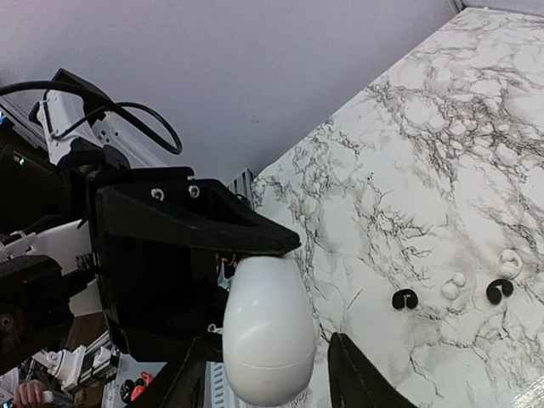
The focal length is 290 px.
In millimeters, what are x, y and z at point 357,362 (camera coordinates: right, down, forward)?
(26, 45, 71)

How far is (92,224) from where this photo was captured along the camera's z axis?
0.425 feet

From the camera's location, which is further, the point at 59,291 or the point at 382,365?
the point at 382,365

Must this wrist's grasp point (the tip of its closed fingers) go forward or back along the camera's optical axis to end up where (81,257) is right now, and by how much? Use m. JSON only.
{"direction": "forward", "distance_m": 0.037}

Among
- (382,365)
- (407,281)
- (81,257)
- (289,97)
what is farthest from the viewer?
(289,97)

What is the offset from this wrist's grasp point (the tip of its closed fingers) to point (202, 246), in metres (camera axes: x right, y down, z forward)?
(-0.023, -0.036, 0.009)

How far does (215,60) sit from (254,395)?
64.5 cm

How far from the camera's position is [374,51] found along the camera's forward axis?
23.72 inches

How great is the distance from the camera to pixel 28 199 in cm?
14.2

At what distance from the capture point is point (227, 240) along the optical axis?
3.92 inches

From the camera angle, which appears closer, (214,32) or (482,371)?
(482,371)

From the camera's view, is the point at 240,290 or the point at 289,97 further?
the point at 289,97

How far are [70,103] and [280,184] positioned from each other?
409 millimetres

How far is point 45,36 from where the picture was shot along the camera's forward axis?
48.4 centimetres

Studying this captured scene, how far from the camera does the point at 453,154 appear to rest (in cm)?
32.3

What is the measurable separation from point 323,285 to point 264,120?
447 millimetres

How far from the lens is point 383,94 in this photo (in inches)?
20.38

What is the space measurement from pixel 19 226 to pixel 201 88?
554 mm

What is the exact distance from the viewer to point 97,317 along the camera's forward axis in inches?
87.61

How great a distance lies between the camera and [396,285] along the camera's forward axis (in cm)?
28.4

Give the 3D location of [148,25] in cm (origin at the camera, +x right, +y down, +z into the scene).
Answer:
(-25.3, -38.4, 52.3)

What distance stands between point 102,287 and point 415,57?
25.95 inches

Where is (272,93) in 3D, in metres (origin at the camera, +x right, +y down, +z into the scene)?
(0.018, -0.251, 0.645)

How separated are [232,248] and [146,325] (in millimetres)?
69

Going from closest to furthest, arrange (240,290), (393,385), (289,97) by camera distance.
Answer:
1. (240,290)
2. (393,385)
3. (289,97)

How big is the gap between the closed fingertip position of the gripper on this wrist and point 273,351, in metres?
0.028

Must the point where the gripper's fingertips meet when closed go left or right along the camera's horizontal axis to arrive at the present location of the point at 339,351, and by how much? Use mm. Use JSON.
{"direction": "right", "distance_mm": 21}
